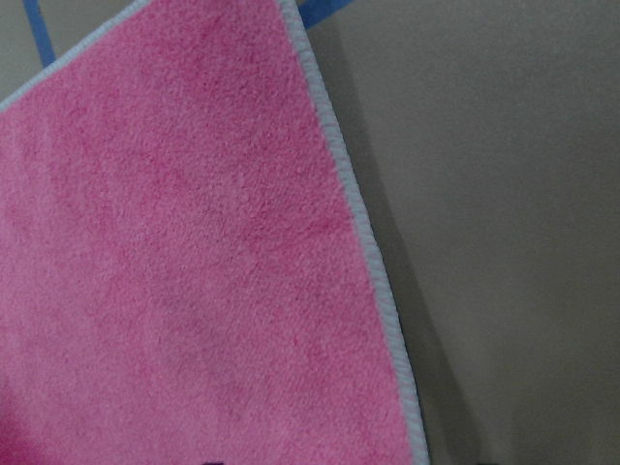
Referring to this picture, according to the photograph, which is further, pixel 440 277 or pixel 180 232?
pixel 180 232

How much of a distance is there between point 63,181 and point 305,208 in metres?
0.138

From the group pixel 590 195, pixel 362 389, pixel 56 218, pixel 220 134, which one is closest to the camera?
pixel 590 195

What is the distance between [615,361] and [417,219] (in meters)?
0.075

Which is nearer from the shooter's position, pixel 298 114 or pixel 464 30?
pixel 464 30

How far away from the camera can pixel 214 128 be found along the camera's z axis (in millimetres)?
190

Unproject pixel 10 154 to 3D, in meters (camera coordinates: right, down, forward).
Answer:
(-0.167, -0.042, 0.247)

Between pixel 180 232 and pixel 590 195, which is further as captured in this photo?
pixel 180 232

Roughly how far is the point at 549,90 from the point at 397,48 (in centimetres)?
5.3

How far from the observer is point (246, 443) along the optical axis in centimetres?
18.9

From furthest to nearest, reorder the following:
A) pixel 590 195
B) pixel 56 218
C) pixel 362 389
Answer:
1. pixel 56 218
2. pixel 362 389
3. pixel 590 195

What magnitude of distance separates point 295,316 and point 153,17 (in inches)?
5.83

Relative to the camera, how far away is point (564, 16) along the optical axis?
0.454ft

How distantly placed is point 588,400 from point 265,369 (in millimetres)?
114

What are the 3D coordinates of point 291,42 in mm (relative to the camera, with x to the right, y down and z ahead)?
(-7, -73, 172)

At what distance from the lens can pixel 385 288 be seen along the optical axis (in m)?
0.160

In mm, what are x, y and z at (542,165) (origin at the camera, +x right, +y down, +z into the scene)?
(74, -21, 143)

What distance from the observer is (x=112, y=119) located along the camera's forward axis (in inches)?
8.44

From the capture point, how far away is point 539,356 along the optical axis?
0.145 m

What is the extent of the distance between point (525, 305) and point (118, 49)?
0.677ft

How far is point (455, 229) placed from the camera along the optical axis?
15.4 cm

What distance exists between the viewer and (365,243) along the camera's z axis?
16.3 centimetres

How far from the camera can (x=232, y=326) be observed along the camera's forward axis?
0.620 ft
